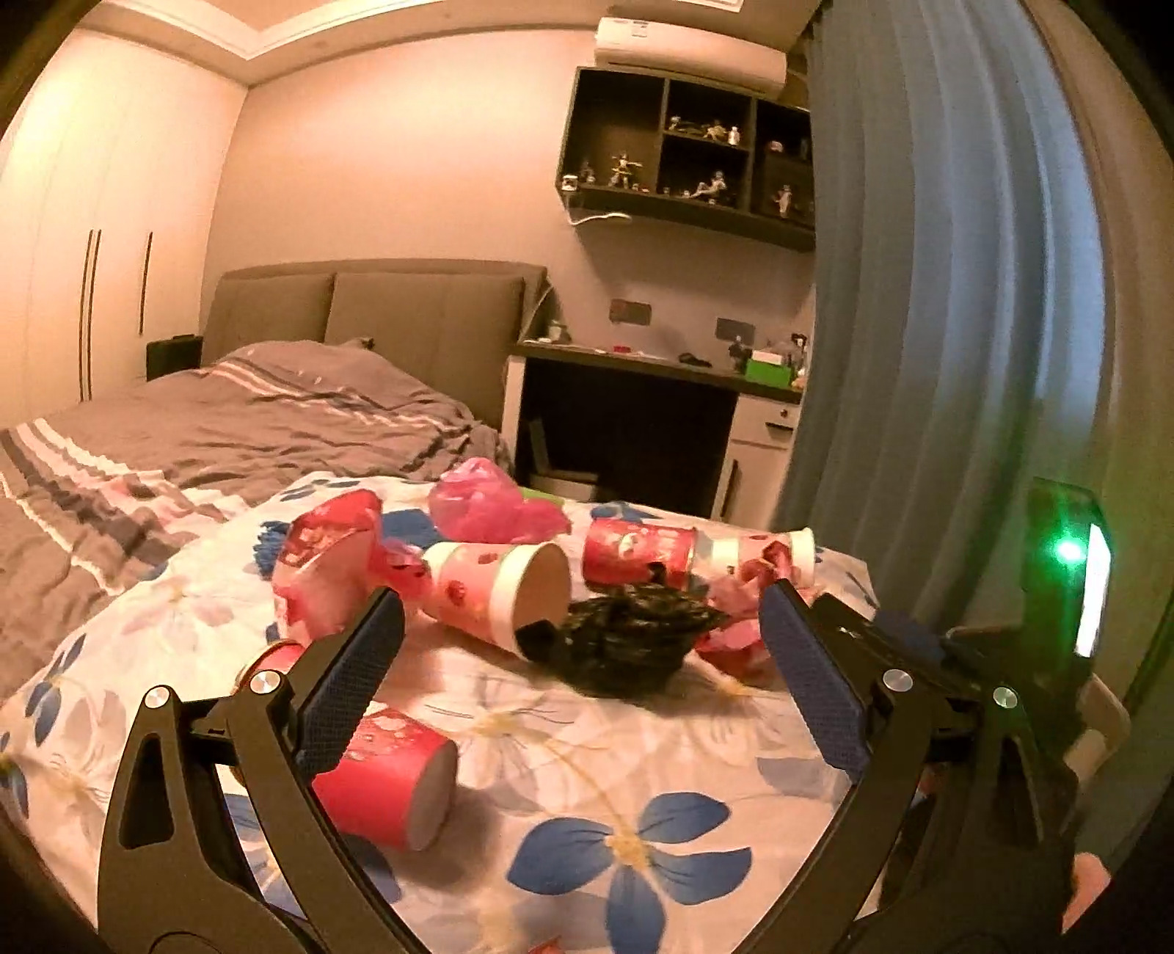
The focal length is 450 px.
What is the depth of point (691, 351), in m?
1.82
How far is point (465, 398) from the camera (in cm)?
158.3
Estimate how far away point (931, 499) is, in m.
0.63
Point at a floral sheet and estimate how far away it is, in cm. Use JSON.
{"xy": [601, 826], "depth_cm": 14.6}
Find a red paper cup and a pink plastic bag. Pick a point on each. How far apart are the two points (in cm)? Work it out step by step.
Red paper cup: at (617, 548), depth ≈ 33.1 cm
Pink plastic bag: at (475, 505), depth ≈ 30.7 cm
Offset in the image plane ≈ 10.7 cm
Depth offset = 33.1 - 30.7 = 2.4 cm
Distance = √(offset in the image plane² + depth offset²) = √(10.7² + 2.4²) = 11.0 cm
